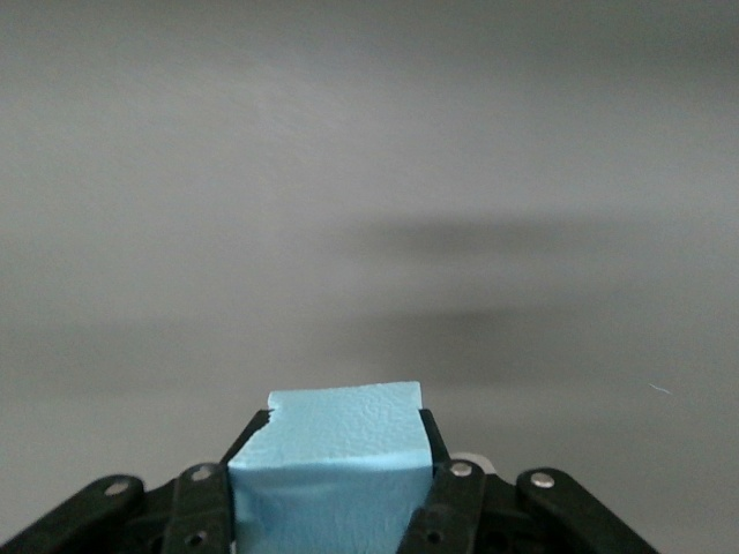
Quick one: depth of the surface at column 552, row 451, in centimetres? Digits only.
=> 42.0
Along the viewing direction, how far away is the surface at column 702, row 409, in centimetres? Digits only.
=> 40.7
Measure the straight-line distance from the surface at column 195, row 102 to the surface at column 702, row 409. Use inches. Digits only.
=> 20.2
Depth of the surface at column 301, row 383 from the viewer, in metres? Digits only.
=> 0.404
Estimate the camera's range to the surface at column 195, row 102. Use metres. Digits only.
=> 0.343
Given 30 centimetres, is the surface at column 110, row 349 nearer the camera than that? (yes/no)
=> no
